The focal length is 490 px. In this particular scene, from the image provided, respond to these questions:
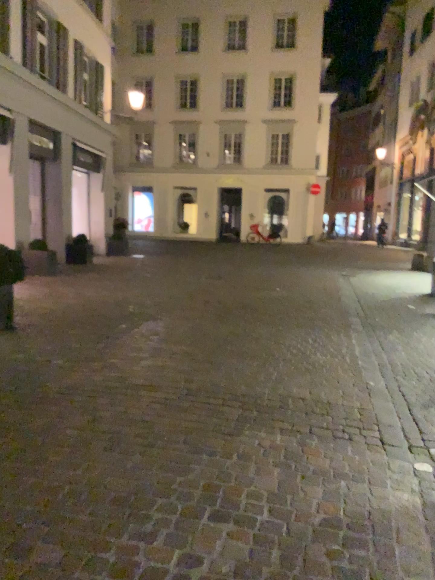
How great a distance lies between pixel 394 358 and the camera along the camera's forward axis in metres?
4.79

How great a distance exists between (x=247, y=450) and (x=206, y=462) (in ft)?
0.90

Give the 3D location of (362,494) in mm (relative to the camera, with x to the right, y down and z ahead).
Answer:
(736, 1061, 2451)

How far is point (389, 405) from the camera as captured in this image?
3637 mm

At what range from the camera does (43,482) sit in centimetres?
244

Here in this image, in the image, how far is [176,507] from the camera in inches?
88.7

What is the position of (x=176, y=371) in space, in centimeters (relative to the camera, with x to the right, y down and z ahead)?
(-34, 75, 412)

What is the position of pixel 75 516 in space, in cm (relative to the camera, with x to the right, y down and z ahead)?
(-64, 104, 218)

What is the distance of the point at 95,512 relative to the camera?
221 centimetres

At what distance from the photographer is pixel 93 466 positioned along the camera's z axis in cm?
259

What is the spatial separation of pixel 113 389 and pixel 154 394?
328 mm

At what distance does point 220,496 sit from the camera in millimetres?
2352

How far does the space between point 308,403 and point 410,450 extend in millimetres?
820

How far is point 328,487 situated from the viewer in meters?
2.49

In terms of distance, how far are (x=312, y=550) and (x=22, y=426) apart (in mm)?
1951

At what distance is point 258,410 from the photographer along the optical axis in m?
3.41
